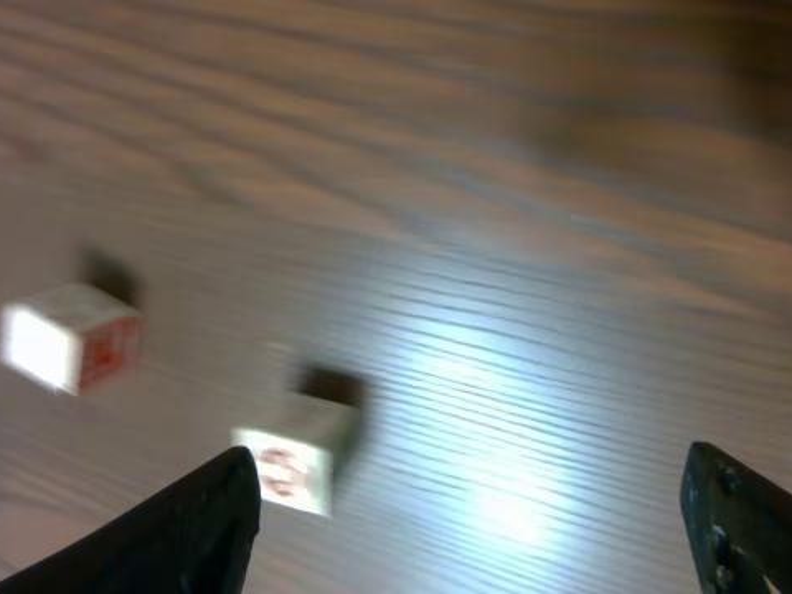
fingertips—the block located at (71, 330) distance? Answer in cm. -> 18.3 cm
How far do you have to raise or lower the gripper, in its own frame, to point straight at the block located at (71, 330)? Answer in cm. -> 2.5 cm down
